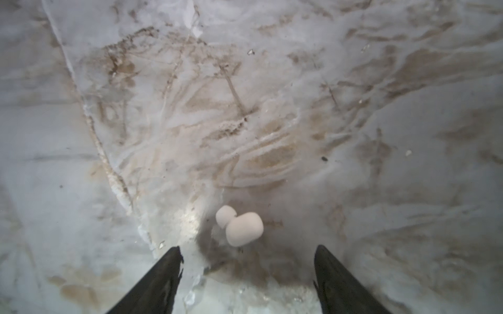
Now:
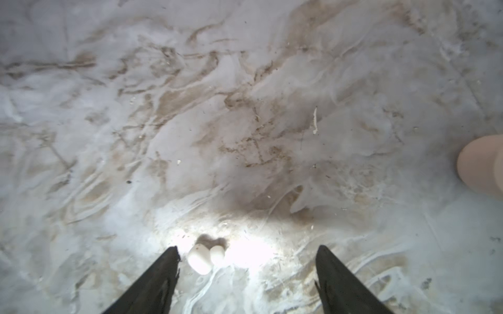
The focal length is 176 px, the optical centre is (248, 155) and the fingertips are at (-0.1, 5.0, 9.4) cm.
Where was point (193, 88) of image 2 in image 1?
[467, 54]
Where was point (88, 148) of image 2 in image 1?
[279, 96]
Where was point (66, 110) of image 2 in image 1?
[265, 38]
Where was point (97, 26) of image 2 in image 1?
out of view
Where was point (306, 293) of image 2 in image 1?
out of view
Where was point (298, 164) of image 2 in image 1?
out of view
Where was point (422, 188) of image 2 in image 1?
out of view
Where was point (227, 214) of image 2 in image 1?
[462, 251]
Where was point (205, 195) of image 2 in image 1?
[435, 212]
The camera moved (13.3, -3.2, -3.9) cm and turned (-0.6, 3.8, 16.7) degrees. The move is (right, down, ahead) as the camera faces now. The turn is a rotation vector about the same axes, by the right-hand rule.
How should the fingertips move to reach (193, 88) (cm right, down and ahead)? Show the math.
Match in image 1: (467, 54)
Lens distortion: small
Corrected for the turn = (467, 54) rotated by (0.6, -3.8, -16.7) degrees = (406, 5)
Disparity in x = 406 - 193 = 213 px
Pixels from centre = 406 - 248 = 158 px
Depth = (focal length * move right - pixels from centre * move ahead) / disparity = (176 * 13.3 - 158 * (-3.9)) / 213 = (2340.8 - (-616.2)) / 213 = 2957 / 213 = 13.9 cm
Right of the camera ≈ -4.3 cm
Down from the camera ≈ -5.0 cm
Offset = (right, down, depth) - fingertips = (-4.3, -5.0, 13.9) - (-0.1, 5.0, 9.4) = (-4.2, -10.0, 4.5) cm
Between the fingers? no
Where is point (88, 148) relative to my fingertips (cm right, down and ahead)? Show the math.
Match in image 1: (279, 96)
Lens distortion: small
Corrected for the turn = (279, 96) rotated by (0.6, -3.8, -16.7) degrees = (249, 90)
Disparity in x = 249 - 88 = 161 px
Pixels from centre = 249 - 248 = 1 px
Depth = (focal length * move right - pixels from centre * move ahead) / disparity = (176 * 13.3 - 1 * (-3.9)) / 161 = (2340.8 - (-3.9)) / 161 = 2344.7 / 161 = 14.6 cm
Right of the camera = (x - centre x) * depth / focal length = (88 - 248) * 14.6 / 176 = -13.3 cm
Down from the camera = (y - centre y) * depth / focal length = (148 - 155) * 14.6 / 176 = -0.6 cm
Offset = (right, down, depth) - fingertips = (-13.3, -0.6, 14.6) - (-0.1, 5.0, 9.4) = (-13.2, -5.6, 5.2) cm
Between the fingers? no
